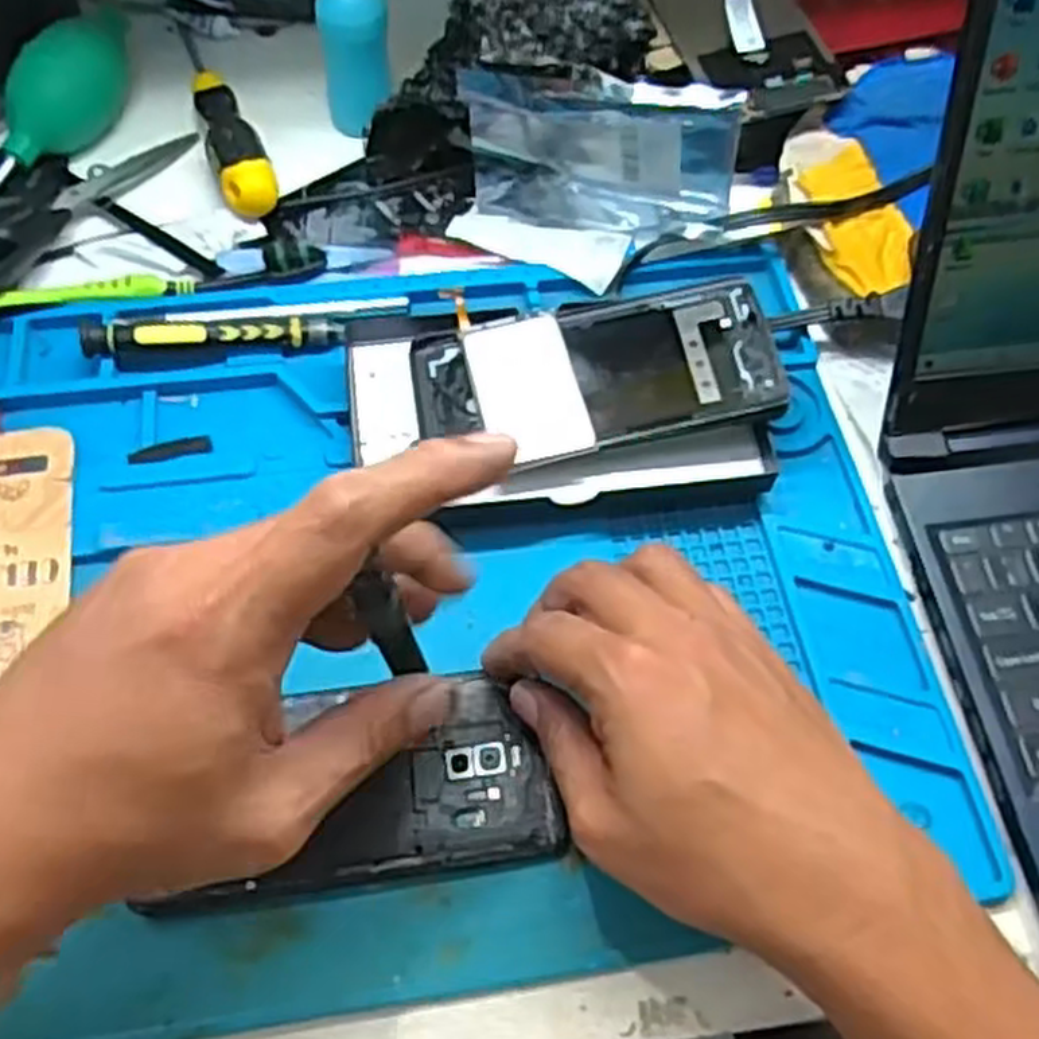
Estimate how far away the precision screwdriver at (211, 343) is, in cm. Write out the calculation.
Edge pixels: (80, 346), (342, 333)
Physical span across the view ≈ 12.0 cm
Span in the image = √((342 − 80)² + (346 − 333)²) = 262 px
Focal length ≈ 1020 px
Distance = focal length × physical span ÷ span in the image = 1020 × 12.0 ÷ 262 = 46.7 cm
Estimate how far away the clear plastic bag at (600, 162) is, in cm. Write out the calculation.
Edge pixels: (457, 87), (743, 118)
Physical span across the view ≈ 13.7 cm
Span in the image = √((743 − 457)² + (118 − 87)²) = 288 px
Distance = focal length × physical span ÷ span in the image = 1020 × 13.7 ÷ 288 = 48.5 cm
